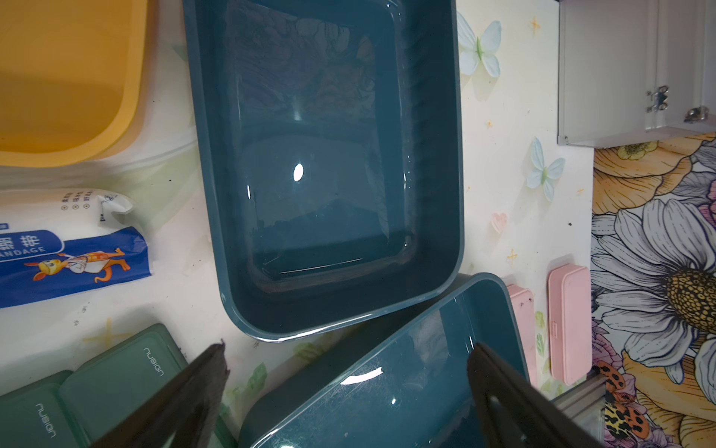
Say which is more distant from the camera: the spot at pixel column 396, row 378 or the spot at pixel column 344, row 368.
The spot at pixel column 396, row 378.
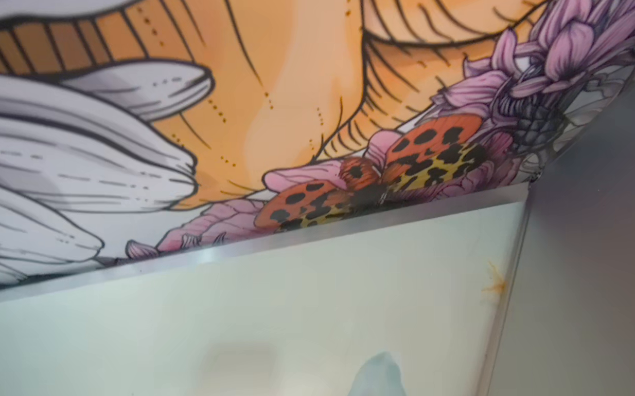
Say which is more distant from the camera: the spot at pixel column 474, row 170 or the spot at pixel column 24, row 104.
The spot at pixel column 474, row 170.
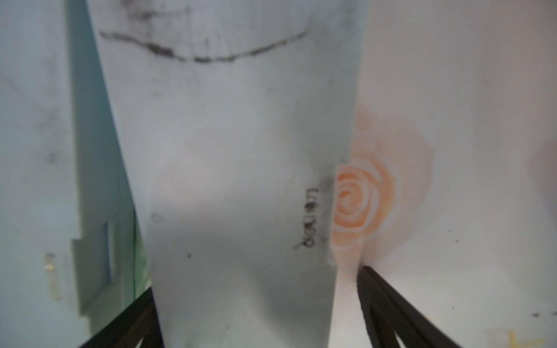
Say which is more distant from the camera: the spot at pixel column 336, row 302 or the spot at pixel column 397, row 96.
The spot at pixel column 336, row 302.
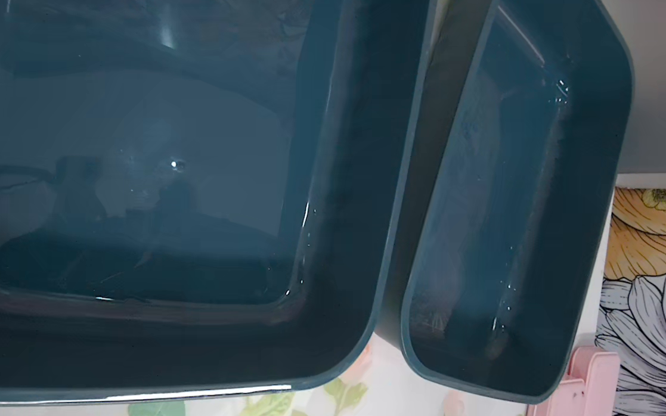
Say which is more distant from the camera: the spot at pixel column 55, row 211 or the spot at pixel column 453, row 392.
The spot at pixel column 453, row 392.
